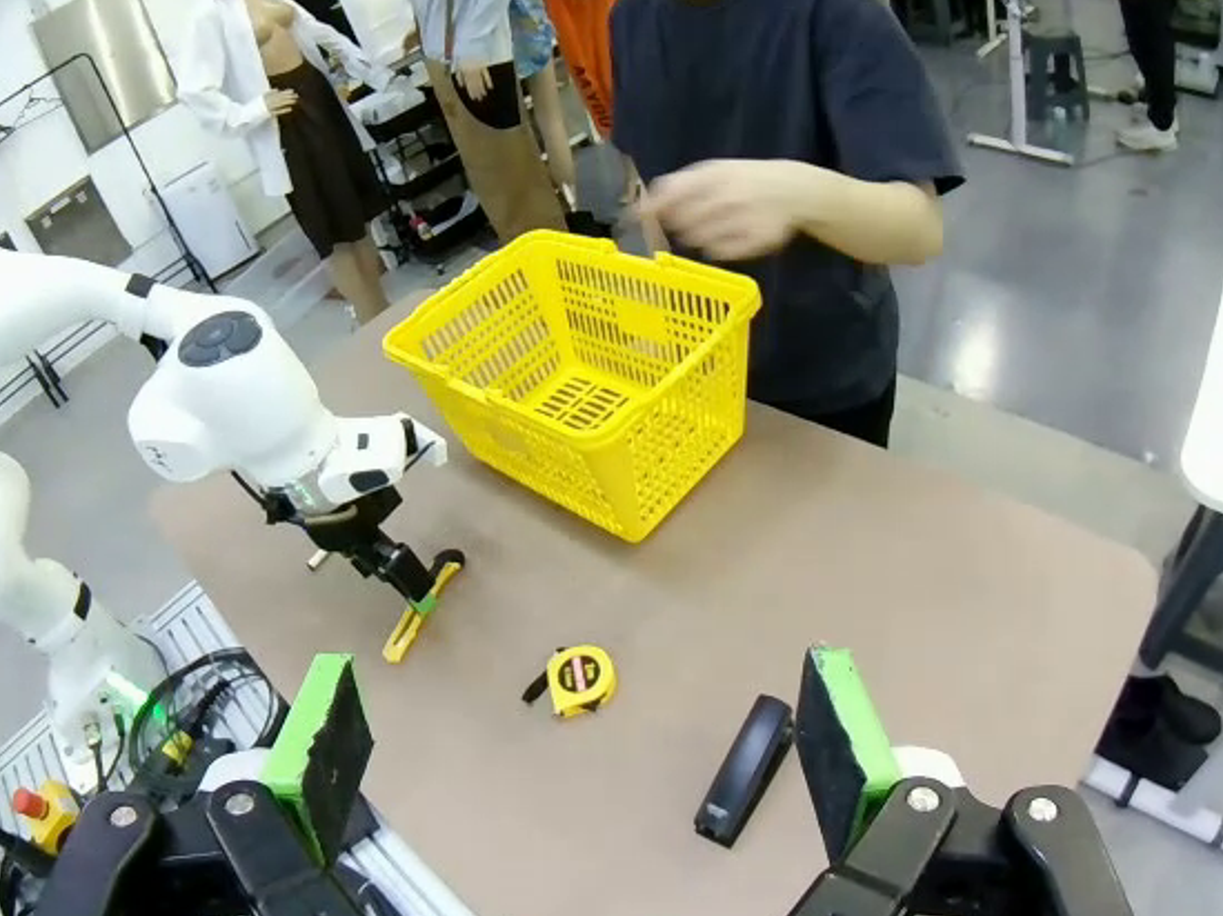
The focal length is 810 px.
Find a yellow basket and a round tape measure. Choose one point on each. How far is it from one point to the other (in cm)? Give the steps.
Yellow basket: at (625, 499), depth ≈ 74.1 cm
Round tape measure: at (574, 681), depth ≈ 68.4 cm
Gap across the image ≈ 16.4 cm
Depth gap = 74.1 - 68.4 = 5.7 cm
Straight-line distance = sqrt(gap across the image^2 + depth gap^2) = sqrt(16.4^2 + 5.7^2) = 17.4 cm
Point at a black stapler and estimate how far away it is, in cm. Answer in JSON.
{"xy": [746, 765], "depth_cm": 55.2}
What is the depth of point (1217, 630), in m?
1.28
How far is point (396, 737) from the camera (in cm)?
70.6
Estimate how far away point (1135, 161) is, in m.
2.73
